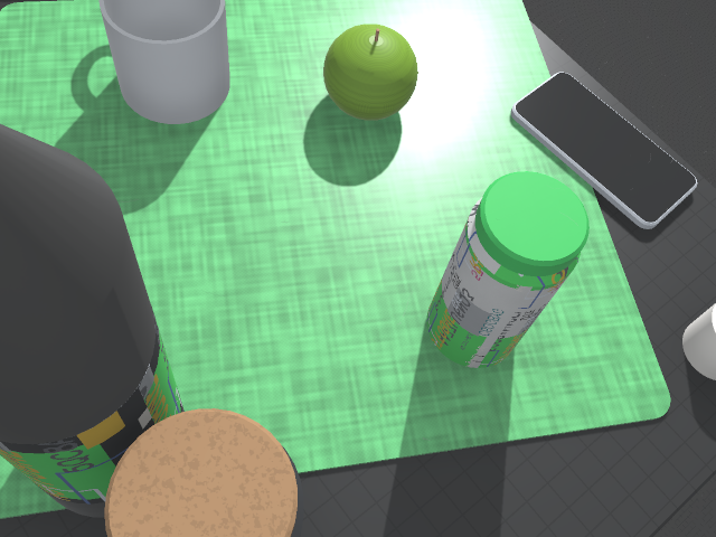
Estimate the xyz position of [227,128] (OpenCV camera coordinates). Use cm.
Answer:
(-9.8, -10.6, 56.9)

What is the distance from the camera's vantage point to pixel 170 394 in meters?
0.371

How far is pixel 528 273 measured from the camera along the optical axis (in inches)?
15.00

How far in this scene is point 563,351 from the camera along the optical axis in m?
0.509

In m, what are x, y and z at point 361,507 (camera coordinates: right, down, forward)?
(0.002, 0.143, 0.450)

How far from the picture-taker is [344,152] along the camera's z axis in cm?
57.0

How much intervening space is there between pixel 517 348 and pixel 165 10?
1.186ft

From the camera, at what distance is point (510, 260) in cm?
37.6

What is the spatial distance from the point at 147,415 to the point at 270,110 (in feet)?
1.013

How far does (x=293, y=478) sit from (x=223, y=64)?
0.339 m

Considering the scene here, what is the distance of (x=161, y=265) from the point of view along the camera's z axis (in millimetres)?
509

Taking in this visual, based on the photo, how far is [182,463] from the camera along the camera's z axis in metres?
0.315

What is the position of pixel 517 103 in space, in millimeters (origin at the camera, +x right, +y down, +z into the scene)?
(128, -132, 601)

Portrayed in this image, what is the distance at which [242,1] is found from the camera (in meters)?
0.633

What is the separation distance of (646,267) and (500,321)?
0.605 feet

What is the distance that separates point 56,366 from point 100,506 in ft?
0.621

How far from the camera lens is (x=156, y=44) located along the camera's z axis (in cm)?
49.4

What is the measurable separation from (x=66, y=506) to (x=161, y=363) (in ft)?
0.453
